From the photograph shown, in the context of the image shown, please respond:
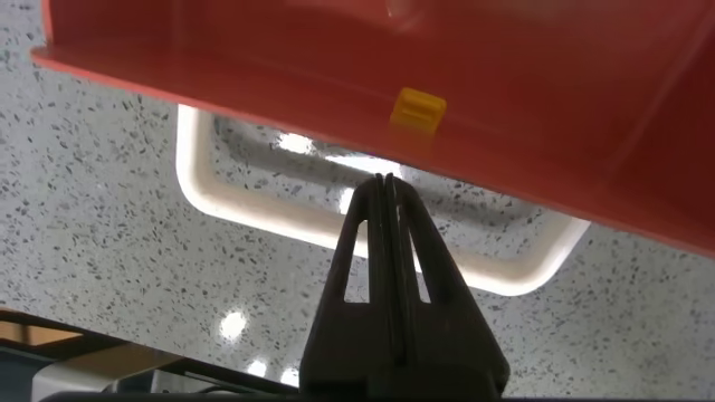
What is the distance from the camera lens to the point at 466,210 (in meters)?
0.173

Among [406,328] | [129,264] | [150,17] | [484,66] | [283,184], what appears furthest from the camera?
[129,264]

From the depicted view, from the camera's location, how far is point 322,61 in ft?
0.474

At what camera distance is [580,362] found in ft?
0.699

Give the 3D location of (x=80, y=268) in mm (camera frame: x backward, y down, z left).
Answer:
(-201, 36, 154)

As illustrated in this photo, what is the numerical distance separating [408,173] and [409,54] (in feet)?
0.167

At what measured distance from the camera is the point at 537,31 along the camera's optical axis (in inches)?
5.36

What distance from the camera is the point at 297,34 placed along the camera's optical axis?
14.0 cm

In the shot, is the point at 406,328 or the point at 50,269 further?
the point at 50,269

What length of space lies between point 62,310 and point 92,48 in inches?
7.59

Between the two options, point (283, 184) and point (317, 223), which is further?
point (283, 184)

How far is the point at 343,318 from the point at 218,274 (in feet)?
0.456

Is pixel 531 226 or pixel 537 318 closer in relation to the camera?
pixel 531 226

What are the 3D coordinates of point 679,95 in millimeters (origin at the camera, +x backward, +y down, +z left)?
(-135, -41, -122)

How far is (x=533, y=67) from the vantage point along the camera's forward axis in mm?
142

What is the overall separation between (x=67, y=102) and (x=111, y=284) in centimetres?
10.3

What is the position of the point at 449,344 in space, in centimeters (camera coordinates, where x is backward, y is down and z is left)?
(-7.4, 2.8, -1.9)

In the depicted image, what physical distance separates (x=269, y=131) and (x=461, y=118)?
8.3 centimetres

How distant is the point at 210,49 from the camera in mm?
139

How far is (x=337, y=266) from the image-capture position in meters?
0.095

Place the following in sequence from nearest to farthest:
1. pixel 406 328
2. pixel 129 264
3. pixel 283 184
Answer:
pixel 406 328 < pixel 283 184 < pixel 129 264

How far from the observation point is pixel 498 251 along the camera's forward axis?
0.182 meters

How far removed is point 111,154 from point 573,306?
24.7cm
